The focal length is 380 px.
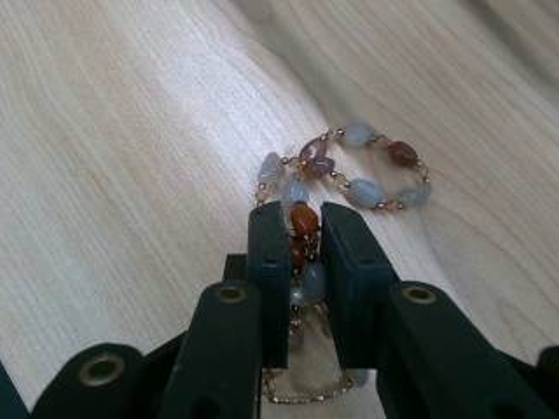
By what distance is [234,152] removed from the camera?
125 mm

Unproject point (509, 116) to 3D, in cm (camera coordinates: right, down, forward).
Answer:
(7.7, -3.2, 13.0)

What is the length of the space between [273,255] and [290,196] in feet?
0.127

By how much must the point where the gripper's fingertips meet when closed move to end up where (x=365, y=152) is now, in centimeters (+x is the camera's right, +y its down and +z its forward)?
(2.3, -2.5, 1.3)

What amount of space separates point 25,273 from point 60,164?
36 millimetres

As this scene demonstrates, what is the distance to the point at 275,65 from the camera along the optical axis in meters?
0.130

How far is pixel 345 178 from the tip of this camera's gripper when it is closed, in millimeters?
25

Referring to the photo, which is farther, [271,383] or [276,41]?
[276,41]

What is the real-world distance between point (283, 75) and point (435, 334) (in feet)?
0.323

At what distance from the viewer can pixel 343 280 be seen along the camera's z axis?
7.8 centimetres

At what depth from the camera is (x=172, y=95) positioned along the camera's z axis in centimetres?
12.7

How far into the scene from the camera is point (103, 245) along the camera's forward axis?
0.118m

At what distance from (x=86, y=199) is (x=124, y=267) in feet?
0.085

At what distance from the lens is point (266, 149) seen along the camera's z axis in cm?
12.5

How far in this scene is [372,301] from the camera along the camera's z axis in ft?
0.247

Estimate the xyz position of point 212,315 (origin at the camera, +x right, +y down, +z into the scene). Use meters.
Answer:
(-0.012, 0.018, 0.065)

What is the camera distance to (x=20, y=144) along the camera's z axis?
123 millimetres

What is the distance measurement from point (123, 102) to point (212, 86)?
0.031m

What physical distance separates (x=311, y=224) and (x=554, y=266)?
0.083m

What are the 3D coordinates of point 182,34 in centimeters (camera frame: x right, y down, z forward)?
(-3.4, -6.2, 13.2)

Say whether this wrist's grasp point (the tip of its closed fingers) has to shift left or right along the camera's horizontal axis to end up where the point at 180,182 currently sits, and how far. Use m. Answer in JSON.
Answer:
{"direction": "left", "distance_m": 0.038}

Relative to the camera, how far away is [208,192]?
0.122m

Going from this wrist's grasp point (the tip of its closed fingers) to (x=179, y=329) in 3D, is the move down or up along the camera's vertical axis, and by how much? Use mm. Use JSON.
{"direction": "down", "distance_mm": 30}

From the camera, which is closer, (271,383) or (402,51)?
(271,383)
